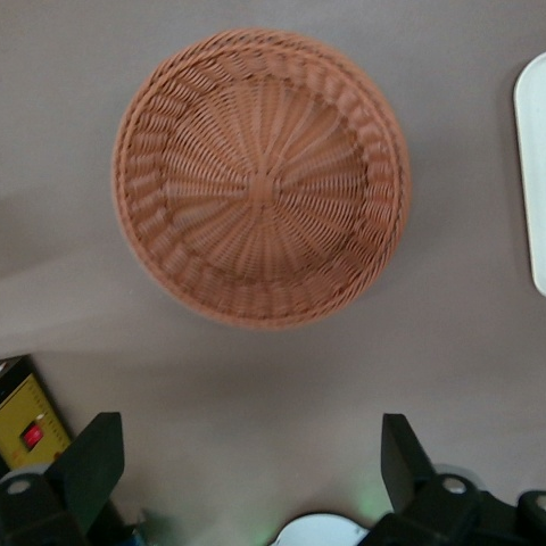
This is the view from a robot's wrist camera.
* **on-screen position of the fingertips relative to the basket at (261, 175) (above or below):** below
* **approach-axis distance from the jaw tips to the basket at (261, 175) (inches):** 12.9
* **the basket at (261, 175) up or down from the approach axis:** up
